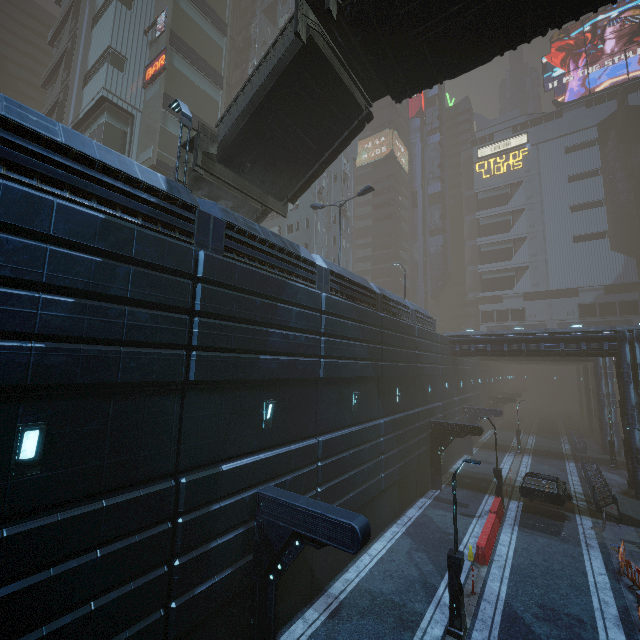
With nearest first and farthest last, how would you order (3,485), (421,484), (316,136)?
1. (3,485)
2. (316,136)
3. (421,484)

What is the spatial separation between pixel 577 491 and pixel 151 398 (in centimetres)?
3053

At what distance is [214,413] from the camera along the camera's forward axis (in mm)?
9109

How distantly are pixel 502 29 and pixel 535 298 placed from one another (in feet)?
213

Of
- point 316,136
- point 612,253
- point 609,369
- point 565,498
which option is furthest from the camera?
point 612,253

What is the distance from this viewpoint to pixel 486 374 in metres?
49.8

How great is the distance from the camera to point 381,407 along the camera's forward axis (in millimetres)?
18141

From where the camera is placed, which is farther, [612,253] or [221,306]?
[612,253]

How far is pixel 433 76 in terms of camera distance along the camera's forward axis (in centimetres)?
1257

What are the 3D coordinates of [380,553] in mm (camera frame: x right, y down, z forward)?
(2899, 11190, 15336)

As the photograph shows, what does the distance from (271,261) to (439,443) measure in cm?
1962

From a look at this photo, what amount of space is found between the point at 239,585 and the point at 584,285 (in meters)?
70.7

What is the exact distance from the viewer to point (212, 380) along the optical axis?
890 cm

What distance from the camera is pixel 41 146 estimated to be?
652cm

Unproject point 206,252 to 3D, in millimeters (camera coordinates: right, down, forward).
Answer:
(-3201, -1903, 9023)

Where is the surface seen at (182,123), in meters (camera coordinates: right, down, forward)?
(-5.17, -7.39, 12.04)

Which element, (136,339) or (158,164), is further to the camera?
(158,164)

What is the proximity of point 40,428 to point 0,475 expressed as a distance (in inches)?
33.8

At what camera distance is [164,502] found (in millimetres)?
7586

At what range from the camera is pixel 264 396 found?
10.8m

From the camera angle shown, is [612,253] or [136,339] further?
[612,253]

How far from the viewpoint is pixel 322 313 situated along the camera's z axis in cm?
1388

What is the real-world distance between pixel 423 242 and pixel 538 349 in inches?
1786
